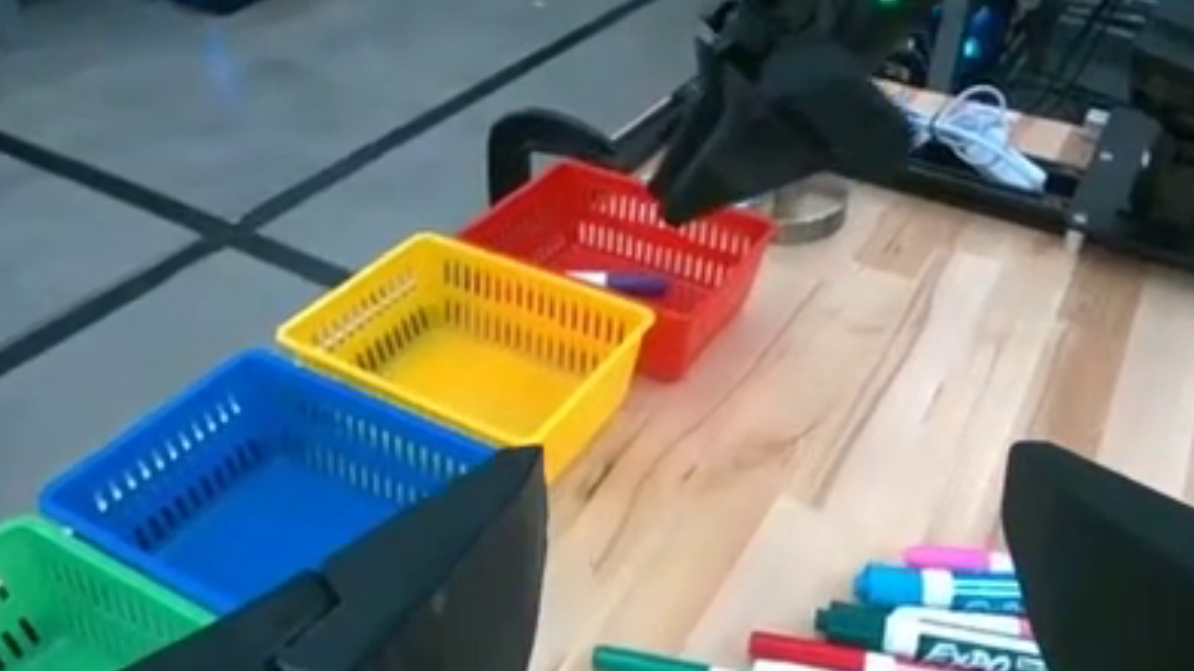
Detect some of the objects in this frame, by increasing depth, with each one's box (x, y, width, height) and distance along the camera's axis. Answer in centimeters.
1. blue marker: [854, 562, 170, 54]; 41.7 cm
2. blue plastic basket: [43, 352, 449, 261]; 46.7 cm
3. yellow plastic basket: [276, 234, 377, 246]; 54.6 cm

